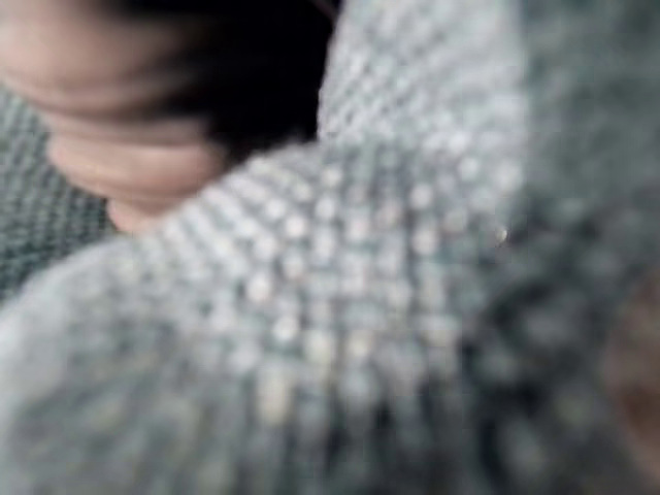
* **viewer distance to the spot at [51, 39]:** 3.8 centimetres
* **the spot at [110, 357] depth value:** 2.1 centimetres
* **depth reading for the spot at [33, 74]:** 3.9 centimetres
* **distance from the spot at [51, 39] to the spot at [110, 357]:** 4.2 centimetres
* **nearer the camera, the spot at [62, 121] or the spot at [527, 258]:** the spot at [527, 258]
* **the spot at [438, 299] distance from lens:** 2.1 centimetres
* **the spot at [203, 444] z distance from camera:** 1.9 centimetres
